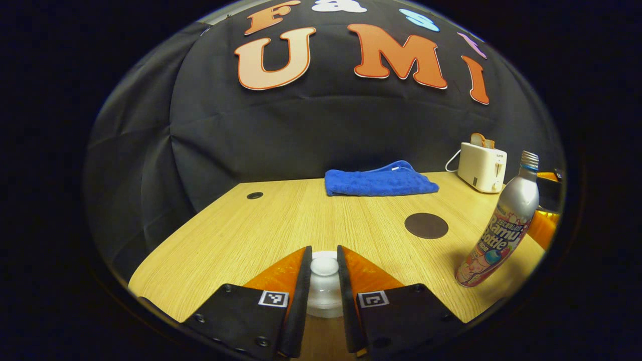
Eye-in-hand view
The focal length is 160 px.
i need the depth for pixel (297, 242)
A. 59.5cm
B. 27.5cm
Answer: B
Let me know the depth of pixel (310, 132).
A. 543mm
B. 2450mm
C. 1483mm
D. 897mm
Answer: A
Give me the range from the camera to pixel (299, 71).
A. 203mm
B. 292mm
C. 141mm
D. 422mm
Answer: D
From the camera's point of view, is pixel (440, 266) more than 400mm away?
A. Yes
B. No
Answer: B
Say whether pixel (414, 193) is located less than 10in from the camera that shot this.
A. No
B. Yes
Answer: A
